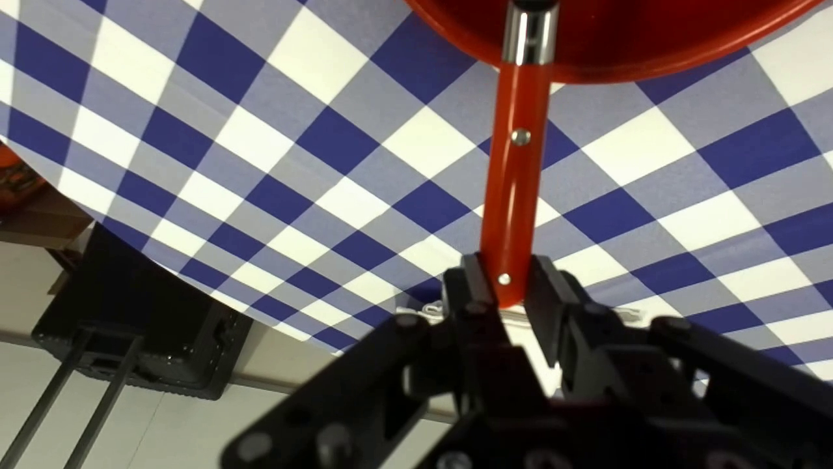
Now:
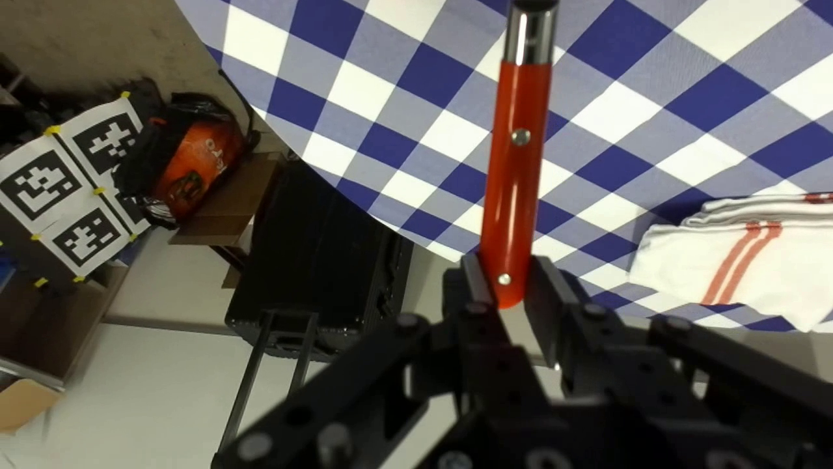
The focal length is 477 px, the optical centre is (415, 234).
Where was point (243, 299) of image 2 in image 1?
[58, 311]
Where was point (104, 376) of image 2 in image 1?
out of view
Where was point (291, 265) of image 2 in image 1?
[124, 280]
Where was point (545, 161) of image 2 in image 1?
[304, 234]
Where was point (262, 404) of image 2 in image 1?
[67, 431]
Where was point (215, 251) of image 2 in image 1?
[51, 254]
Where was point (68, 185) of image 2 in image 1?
out of view
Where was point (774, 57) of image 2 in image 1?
[470, 183]
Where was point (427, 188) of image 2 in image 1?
[199, 239]
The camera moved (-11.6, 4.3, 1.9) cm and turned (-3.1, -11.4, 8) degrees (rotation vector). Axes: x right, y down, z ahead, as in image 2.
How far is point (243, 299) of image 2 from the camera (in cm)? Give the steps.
In image 1: (58, 311)
Lens distortion: small
Without the rotation = (58, 311) rotated by (3.1, 11.4, -8) degrees = (201, 315)
Shift in x = 201 - 243 = -42 px
Pixels from centre = 201 - 415 = -214 px
Depth = (focal length · move right - pixels from centre · move ahead) / shift = (477 · (-11.6) - (-214) · 1.9) / (-42) = (-5533.2 - (-406.6)) / (-42) = -5126.6 / (-42) = 122.1 cm
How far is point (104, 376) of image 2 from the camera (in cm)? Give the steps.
In image 1: out of view, so can't triangulate
Estimated depth ≈ 159.4 cm
